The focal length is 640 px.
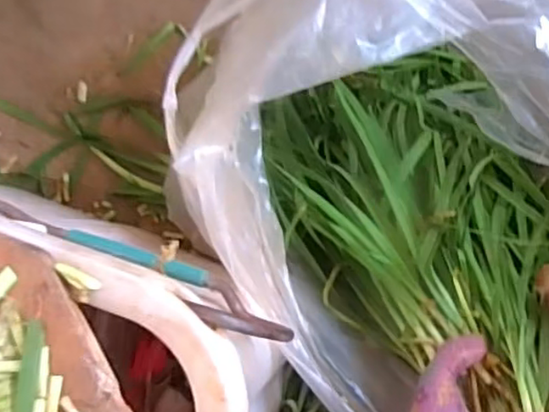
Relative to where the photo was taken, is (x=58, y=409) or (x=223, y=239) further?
(x=223, y=239)

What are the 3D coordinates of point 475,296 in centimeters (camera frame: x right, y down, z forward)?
(16.1, 7.2, 49.1)

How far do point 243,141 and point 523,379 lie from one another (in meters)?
0.294

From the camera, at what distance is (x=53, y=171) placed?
767 millimetres

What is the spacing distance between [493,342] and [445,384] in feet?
0.174

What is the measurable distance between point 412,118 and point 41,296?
36.9 centimetres

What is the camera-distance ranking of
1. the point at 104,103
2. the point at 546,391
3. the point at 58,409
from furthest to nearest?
the point at 104,103 → the point at 546,391 → the point at 58,409

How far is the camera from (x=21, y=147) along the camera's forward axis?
2.584ft

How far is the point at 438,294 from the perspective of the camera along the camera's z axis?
49.0 centimetres

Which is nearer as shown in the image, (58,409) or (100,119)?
(58,409)

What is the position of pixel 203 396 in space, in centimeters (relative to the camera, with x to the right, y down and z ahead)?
(-3.4, 9.6, 32.9)

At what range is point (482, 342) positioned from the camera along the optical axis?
46.2 centimetres

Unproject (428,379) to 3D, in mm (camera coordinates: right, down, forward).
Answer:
(114, 128, 457)

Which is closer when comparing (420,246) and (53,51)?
(420,246)

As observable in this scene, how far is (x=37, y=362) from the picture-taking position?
33.2 cm

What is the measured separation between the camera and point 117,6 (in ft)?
2.467

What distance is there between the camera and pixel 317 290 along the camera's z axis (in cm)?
58.5

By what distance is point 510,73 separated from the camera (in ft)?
1.473

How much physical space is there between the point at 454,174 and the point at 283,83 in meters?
0.179

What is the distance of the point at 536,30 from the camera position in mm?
402

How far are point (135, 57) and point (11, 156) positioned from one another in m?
0.186

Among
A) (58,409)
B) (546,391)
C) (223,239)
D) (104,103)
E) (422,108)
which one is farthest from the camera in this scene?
(104,103)

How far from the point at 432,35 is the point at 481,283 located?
19.7 cm
